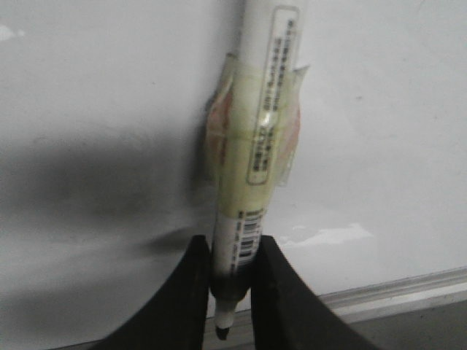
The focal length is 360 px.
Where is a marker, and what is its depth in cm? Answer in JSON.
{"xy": [252, 127], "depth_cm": 8.6}
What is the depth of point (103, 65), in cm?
10.4
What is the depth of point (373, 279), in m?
0.168
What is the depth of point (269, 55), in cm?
8.0
